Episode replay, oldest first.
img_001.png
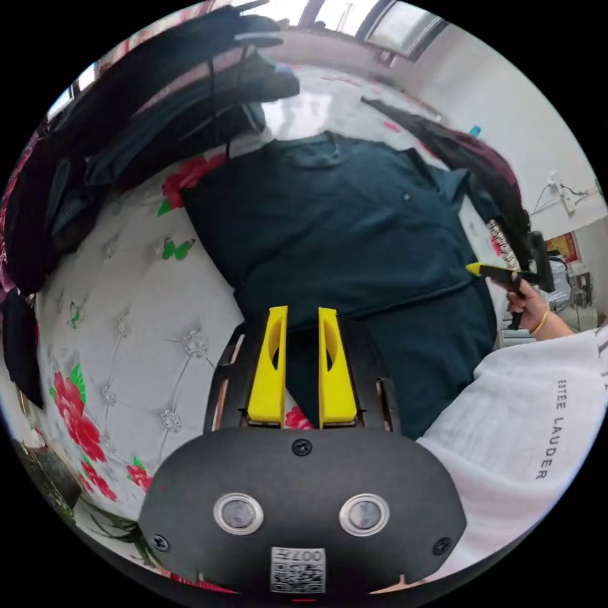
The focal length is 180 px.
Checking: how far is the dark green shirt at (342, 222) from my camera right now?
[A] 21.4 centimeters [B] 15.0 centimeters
A
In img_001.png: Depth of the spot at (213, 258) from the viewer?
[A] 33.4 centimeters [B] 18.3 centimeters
B
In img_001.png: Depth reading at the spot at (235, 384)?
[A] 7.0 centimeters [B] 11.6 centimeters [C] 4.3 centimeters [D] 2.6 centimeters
A
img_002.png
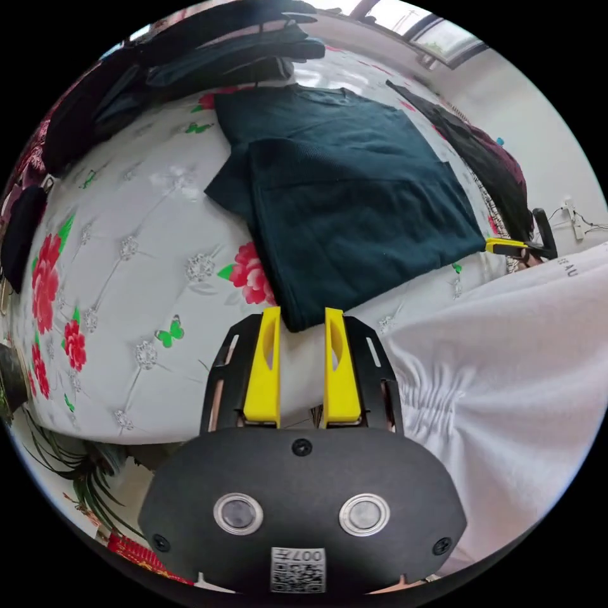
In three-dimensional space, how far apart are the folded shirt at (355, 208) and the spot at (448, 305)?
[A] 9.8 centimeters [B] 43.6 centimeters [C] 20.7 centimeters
C
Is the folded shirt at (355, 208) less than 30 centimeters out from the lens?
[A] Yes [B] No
A
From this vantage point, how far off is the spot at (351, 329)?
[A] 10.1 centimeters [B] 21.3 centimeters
A
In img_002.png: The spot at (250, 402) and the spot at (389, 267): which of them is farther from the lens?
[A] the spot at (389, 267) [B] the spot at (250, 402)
A
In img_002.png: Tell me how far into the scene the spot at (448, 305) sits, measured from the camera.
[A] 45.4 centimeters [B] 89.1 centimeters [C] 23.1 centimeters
C
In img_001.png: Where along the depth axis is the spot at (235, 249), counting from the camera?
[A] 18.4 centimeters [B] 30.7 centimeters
A
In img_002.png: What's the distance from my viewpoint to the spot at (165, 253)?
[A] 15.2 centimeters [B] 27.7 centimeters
A
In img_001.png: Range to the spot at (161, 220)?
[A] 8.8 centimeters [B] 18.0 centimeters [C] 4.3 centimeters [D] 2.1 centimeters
B
